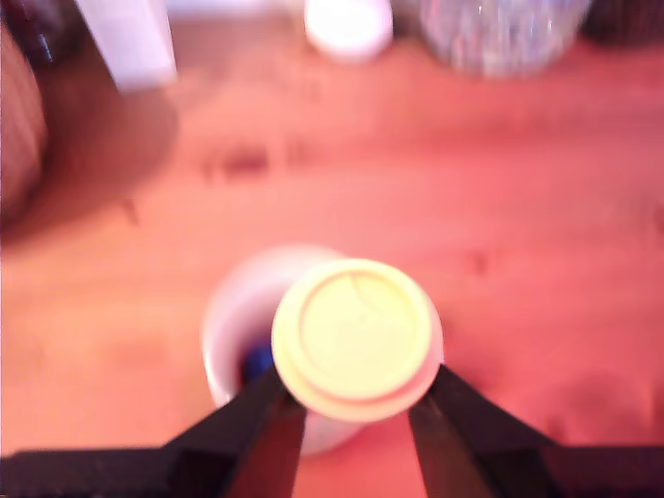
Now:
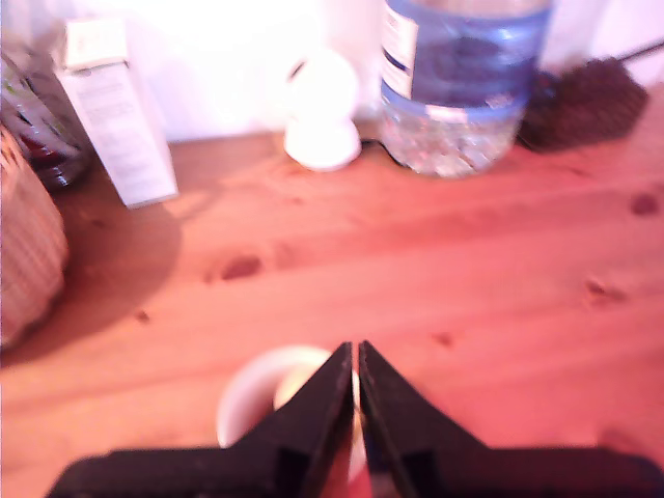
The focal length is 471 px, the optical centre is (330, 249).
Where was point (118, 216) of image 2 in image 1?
[109, 101]
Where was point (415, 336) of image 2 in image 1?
[444, 254]
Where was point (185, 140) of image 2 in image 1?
[189, 18]
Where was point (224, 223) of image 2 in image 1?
[229, 115]
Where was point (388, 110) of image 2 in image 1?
out of view
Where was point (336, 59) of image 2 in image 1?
out of view
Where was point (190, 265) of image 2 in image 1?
[187, 159]
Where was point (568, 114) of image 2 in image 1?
[646, 8]
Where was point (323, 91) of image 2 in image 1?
out of view
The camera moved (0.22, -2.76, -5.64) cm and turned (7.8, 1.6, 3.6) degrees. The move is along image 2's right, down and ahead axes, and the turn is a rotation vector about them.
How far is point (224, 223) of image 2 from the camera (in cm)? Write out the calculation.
Same point in image 1: (229, 115)
Lens distortion: small
Corrected for the turn = (229, 115) rotated by (-7.8, -1.6, -3.6) degrees = (212, 188)
Parallax in y = 188 − 223 = -35 px
Pixels from centre = 188 − 249 = -61 px
Depth = (focal length × move down − pixels from centre × move ahead) / parallax = (471 × (-2.76) − (-61) × (-5.64)) / (-35) = (-1299.96 − 344.04) / (-35) = -1644 / (-35) = 47.0 cm
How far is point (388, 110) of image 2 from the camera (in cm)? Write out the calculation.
Same point in image 1: out of view, so can't triangulate
Estimated depth ≈ 47.5 cm
